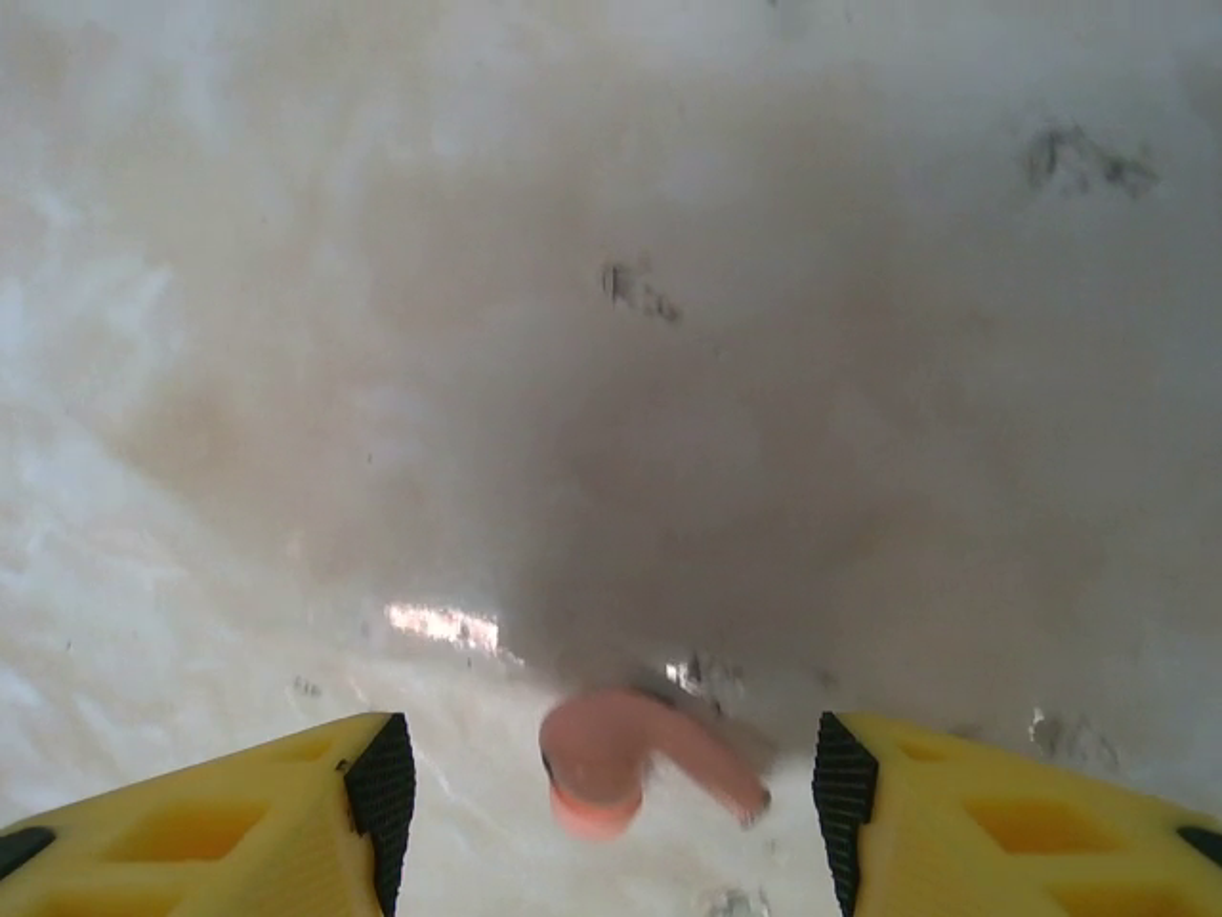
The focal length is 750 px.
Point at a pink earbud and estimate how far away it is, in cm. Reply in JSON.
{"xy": [631, 751], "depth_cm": 11.1}
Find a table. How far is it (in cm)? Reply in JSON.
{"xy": [802, 287], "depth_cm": 9.3}
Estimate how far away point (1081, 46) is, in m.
0.08
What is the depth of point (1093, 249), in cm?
8.4
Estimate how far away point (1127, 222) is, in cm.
8.3
